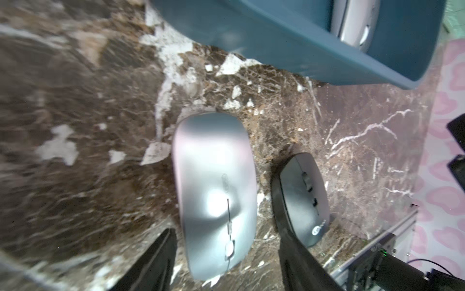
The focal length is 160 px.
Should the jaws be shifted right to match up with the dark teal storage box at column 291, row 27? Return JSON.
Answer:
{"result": true}
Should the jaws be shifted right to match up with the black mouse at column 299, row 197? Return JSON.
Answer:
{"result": true}
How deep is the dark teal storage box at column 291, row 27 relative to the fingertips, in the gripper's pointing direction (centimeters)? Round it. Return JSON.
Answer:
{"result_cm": 1}
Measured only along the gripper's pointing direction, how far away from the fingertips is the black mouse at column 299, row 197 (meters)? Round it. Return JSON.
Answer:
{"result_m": 0.05}
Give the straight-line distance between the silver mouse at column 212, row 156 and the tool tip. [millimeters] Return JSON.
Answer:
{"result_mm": 45}
